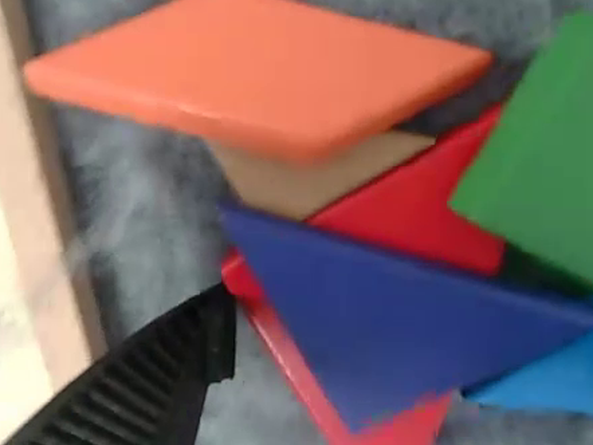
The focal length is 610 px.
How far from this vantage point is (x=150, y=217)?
12.0cm

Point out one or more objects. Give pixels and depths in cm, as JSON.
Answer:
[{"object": "light blue triangle", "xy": [585, 351], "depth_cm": 11.2}, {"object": "dark blue triangle", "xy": [399, 316], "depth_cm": 10.8}, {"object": "orange parallelogram", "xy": [252, 70], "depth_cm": 9.6}, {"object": "green square", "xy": [580, 150], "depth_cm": 10.0}]

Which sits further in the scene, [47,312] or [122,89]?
[47,312]

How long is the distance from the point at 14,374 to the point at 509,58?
11.7cm

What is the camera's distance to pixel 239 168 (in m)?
0.11

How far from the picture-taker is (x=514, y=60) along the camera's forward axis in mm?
109

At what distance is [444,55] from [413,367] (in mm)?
54

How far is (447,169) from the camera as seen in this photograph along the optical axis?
10.6cm

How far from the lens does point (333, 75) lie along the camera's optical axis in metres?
0.10

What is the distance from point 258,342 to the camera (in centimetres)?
12.7

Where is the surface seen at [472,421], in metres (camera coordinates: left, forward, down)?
(-0.036, 0.130, 0.041)

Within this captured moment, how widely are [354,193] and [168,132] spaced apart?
3.7cm

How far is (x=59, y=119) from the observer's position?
0.11 m

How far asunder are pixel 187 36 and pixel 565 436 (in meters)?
0.11

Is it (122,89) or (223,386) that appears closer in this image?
(122,89)

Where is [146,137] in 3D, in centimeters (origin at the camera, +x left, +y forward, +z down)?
(2.9, 11.5, -1.6)

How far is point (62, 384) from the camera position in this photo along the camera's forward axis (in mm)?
121
